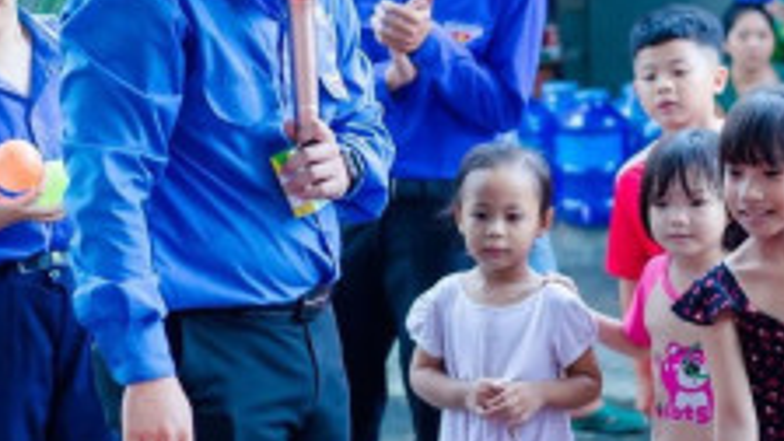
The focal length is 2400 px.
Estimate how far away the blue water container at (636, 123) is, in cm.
1056.2
